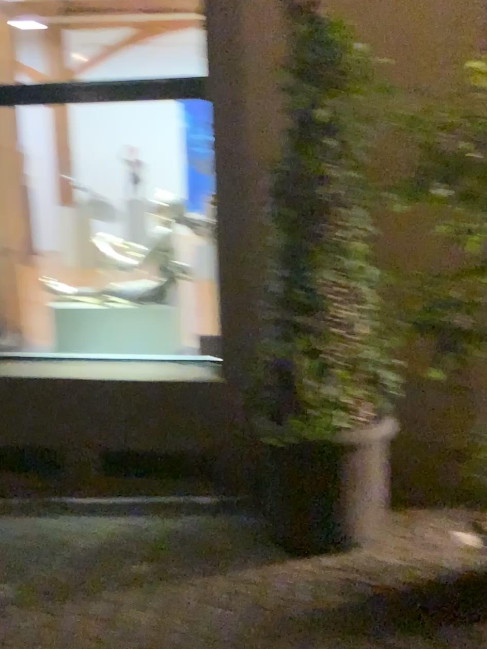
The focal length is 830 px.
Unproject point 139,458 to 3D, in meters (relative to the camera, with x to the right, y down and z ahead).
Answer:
(-0.53, 0.69, 4.22)

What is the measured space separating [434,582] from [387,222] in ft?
4.92

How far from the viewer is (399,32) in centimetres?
357

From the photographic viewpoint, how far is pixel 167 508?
12.7 feet

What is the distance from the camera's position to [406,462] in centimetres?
368

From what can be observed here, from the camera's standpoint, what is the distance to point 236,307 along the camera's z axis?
3.74m

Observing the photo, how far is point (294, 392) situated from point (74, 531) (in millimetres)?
1223

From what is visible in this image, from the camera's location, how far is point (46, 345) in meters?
4.48

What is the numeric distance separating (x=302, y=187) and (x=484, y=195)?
985mm

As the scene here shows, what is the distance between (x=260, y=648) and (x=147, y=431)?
63.6 inches

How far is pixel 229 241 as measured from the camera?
3696 mm

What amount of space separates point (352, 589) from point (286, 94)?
6.77 feet

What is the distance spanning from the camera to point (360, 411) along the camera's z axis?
3257 millimetres

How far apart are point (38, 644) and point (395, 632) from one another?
1234mm

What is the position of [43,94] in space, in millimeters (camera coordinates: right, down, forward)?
(-958, -1098, 3976)

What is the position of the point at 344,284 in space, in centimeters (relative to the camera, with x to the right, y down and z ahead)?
(40, -16, 326)

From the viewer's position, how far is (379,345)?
3.18 m

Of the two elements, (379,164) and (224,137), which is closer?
(379,164)

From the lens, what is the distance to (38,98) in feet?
13.0
